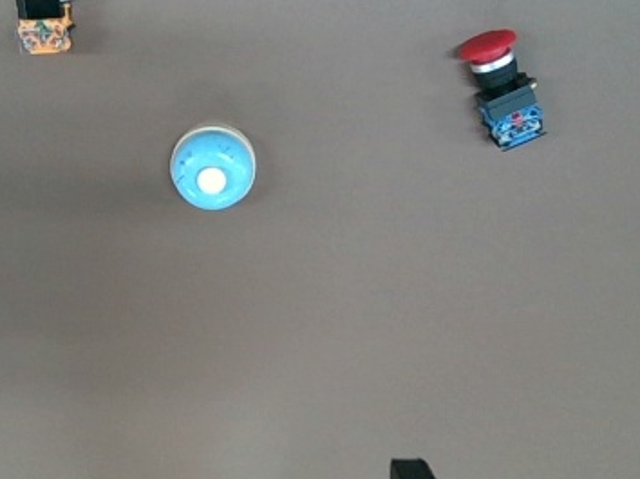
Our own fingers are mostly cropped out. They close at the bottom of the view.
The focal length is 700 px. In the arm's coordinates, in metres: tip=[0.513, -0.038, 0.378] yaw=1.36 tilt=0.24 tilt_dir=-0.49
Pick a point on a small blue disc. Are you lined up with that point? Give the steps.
Small blue disc: pixel (212, 163)
Where the gripper would land: (243, 127)
Offset right in the picture ≈ -0.021 m
Offset up in the picture ≈ -0.018 m
Picture right, in the arm's axes = (cos(yaw), sin(yaw)) = (cos(1.36), sin(1.36)) = (0.209, 0.978)
Picture up, in the arm's axes = (-sin(yaw), cos(yaw)) = (-0.978, 0.209)
Move = offset right × picture right + offset up × picture up = -0.021 × (0.209, 0.978) + (-0.018) × (-0.978, 0.209) = (0.013, -0.024) m
Target = tip + move = (0.513, -0.038) + (0.013, -0.024) = (0.526, -0.062) m
Distance to move = √(0.013² + (-0.024)²) = 0.027 m
Lined up (within 0.02 m)? 0.027 ≥ 0.02, so no
